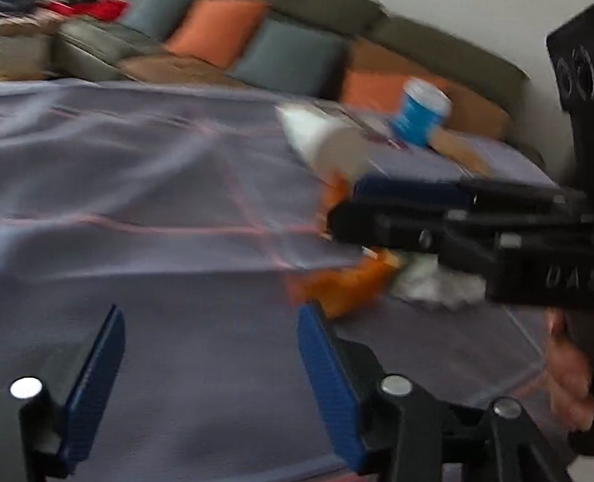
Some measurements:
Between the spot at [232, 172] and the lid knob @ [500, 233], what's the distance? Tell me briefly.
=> I'd need a view that shows the lid knob, and this one doesn't.
